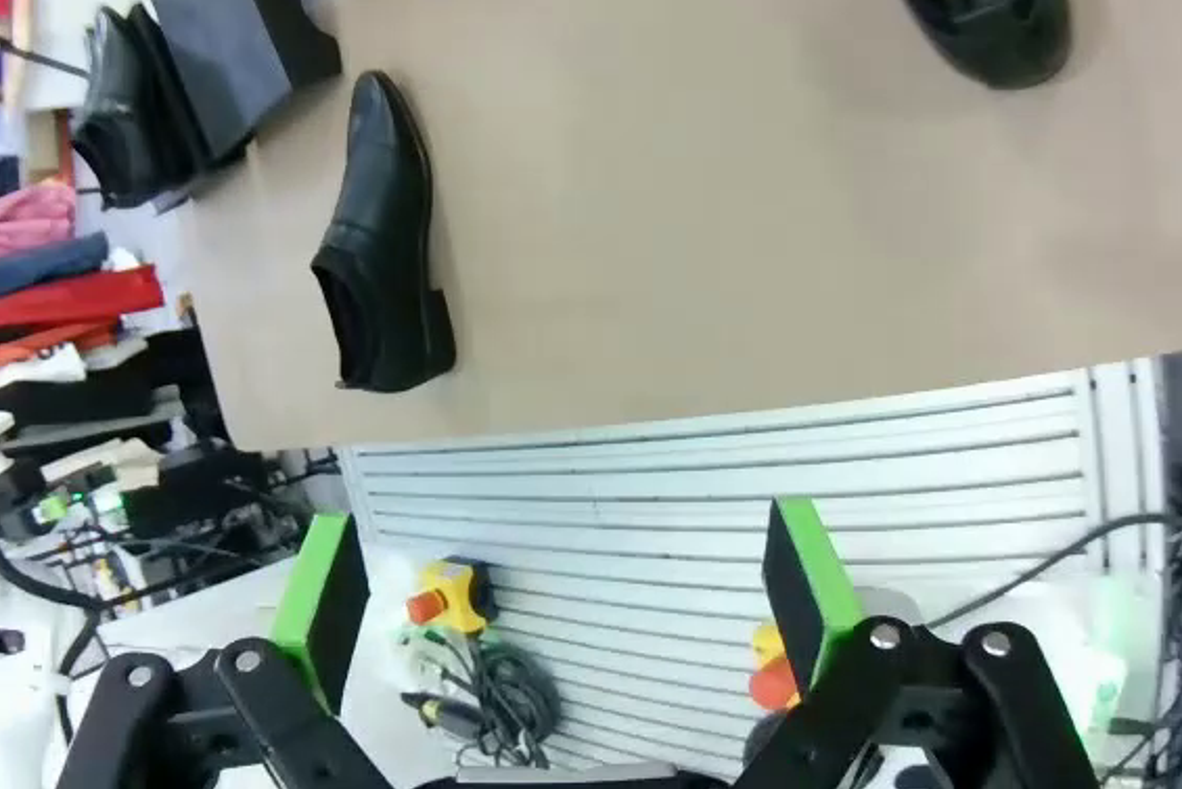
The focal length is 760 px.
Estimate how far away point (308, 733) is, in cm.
8.2
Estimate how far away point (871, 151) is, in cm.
37.4
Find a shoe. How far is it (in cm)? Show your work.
Position in the image: (388, 312)
Edge pixels: (325, 239), (426, 225)
Size in the image = sqrt((426 - 325)**2 + (239 - 225)**2) = 102 px
True size ~ 8.5 cm
Distance = focal length * true size / size in the image = 760 * 8.5 / 102 = 63.3 cm
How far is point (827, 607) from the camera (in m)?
0.104
